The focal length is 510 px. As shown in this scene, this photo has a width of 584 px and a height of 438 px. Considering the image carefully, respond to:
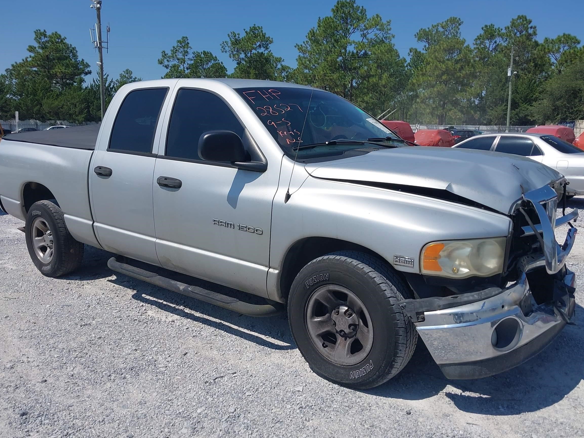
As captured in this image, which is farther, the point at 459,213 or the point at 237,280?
the point at 237,280

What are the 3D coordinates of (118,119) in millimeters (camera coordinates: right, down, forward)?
(-1582, -905, 4678)

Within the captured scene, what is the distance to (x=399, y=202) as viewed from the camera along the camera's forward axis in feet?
9.59

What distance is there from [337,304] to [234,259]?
883 mm

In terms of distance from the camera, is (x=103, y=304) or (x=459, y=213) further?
(x=103, y=304)

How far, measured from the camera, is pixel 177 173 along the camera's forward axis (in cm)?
398

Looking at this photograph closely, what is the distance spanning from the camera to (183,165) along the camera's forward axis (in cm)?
396

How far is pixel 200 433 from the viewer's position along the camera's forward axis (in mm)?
2823

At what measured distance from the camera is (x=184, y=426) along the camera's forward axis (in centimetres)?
289

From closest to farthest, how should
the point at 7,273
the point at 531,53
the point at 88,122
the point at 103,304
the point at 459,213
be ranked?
the point at 459,213 → the point at 103,304 → the point at 7,273 → the point at 88,122 → the point at 531,53

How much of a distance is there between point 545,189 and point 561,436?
1.44 metres

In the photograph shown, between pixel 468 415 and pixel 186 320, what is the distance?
7.98 ft

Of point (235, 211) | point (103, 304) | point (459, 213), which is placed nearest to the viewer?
point (459, 213)

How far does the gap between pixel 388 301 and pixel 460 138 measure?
105 feet

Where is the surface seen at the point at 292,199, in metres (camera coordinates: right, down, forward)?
(0.00, -0.13, 3.31)

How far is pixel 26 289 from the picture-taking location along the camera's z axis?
206 inches

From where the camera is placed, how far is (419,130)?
27.2 m

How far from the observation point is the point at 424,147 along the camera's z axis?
405cm

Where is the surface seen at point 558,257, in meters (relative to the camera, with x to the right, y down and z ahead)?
(1.64, 0.24, 3.15)

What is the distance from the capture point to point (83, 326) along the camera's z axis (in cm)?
430

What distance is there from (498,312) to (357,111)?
244cm

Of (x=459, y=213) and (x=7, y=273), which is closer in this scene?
(x=459, y=213)

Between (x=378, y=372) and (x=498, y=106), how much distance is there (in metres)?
74.7
